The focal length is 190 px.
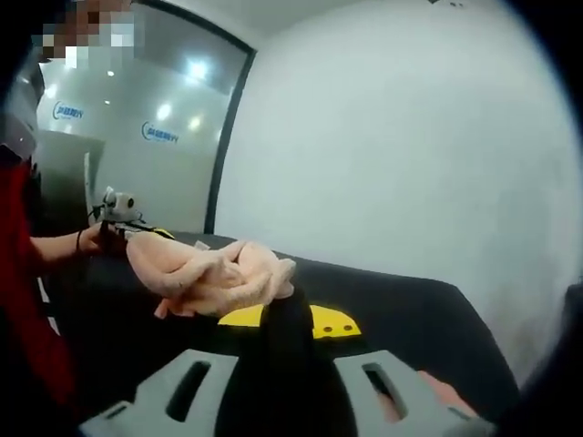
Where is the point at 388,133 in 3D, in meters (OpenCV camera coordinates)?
(0.340, -0.294, 0.559)

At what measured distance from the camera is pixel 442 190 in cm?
43.8

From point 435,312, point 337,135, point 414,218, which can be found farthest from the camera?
point 337,135

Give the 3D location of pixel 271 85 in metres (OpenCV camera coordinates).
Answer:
(-0.114, -0.831, 0.991)

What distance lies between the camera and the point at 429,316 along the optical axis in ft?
0.738

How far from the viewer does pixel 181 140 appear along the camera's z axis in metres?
0.960

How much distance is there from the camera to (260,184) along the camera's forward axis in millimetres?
944

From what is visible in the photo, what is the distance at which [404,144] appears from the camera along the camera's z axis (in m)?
0.519

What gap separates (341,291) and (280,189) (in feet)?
1.942

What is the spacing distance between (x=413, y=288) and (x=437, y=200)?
10.64 inches

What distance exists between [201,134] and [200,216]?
1.742 feet

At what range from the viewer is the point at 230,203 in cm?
107.4

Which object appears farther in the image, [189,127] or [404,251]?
[189,127]

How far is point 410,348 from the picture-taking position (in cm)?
15.0

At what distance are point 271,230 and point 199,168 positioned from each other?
650 millimetres

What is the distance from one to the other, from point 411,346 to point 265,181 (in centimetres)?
87.4

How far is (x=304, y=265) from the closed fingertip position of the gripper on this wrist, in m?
0.479

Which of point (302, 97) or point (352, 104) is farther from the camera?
point (302, 97)

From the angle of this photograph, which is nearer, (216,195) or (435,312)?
(435,312)

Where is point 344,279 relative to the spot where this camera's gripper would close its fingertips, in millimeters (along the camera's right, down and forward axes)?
(124, 97, 321)

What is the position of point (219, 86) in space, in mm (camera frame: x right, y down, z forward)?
(-505, -948, 1087)

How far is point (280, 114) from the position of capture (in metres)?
0.914

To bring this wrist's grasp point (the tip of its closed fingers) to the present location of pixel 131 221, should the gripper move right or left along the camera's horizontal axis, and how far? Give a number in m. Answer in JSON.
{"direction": "left", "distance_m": 0.375}

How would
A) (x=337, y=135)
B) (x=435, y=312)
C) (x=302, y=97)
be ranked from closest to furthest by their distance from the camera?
(x=435, y=312) → (x=337, y=135) → (x=302, y=97)

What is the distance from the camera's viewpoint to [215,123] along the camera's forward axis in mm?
1127

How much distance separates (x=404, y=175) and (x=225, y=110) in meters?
1.222

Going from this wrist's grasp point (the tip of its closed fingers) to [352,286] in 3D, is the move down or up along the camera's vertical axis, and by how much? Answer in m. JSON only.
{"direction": "down", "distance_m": 0.096}
